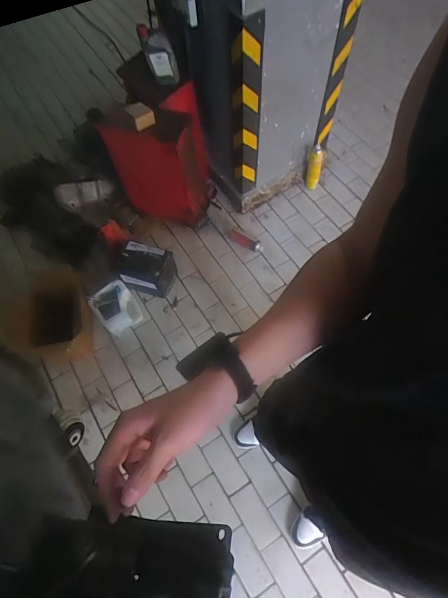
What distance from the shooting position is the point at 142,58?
1.409m

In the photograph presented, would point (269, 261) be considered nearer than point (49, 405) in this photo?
No

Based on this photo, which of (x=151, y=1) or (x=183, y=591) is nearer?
(x=183, y=591)

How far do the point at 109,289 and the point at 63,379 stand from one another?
441 millimetres

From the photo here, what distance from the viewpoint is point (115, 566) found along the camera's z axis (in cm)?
39.0

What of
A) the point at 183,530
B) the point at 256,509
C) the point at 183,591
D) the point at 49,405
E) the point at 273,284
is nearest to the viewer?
the point at 183,591

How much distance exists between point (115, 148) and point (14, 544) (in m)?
1.469

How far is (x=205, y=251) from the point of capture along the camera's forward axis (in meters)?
1.879

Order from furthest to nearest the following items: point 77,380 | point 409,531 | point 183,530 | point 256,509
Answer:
1. point 77,380
2. point 256,509
3. point 183,530
4. point 409,531

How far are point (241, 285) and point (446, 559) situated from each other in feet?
5.018

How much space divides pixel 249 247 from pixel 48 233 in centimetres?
99.1

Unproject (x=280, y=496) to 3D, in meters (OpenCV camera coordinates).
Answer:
(0.211, 0.738, 1.376)

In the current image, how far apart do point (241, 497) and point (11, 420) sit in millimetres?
1094

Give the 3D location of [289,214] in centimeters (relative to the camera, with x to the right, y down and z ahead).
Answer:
(34.9, -45.1, 195.8)

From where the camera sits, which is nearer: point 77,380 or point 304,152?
point 77,380

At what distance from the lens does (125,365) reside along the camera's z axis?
5.281 feet

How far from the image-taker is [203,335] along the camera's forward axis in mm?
1677

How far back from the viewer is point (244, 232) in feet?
6.228

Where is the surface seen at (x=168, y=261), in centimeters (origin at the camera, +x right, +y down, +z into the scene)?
(-25.1, -17.0, 165.1)

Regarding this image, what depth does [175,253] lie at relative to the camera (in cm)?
183.8

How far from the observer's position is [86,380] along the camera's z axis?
162.2 cm

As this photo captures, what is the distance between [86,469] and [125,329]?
3.322ft

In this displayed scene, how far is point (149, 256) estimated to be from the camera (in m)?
1.621
